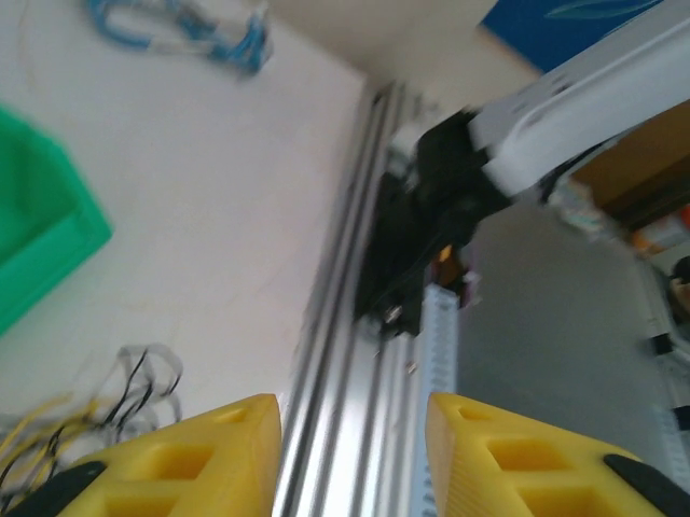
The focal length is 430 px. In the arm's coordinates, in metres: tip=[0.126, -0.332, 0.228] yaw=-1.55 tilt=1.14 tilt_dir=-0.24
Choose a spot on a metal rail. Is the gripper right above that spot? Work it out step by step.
Metal rail: at (345, 355)
Where the gripper would land: (174, 505)
Offset right in the image ≈ 0.113 m
Offset up in the image ≈ 0.115 m
Image right, in the arm's axes = (cos(yaw), sin(yaw)) = (cos(-1.55), sin(-1.55)) = (0.021, -1.000)
Image up, in the arm's axes = (-sin(yaw), cos(yaw)) = (1.000, 0.021)
Move = offset right × image right + offset up × image up = 0.113 × (0.021, -1.000) + 0.115 × (1.000, 0.021) = (0.117, -0.111) m
New position = tip + move = (0.126, -0.332) + (0.117, -0.111) = (0.243, -0.443) m
Distance to move = √(0.117² + (-0.111)²) = 0.161 m
Lined up (within 0.02 m)? 0.161 ≥ 0.02, so no
